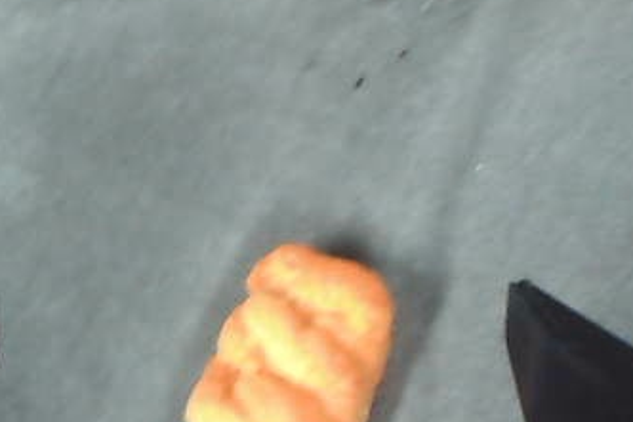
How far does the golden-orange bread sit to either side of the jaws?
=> 0.4 inches right, approximately.
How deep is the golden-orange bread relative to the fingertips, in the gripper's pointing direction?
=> 4.9 inches or so.
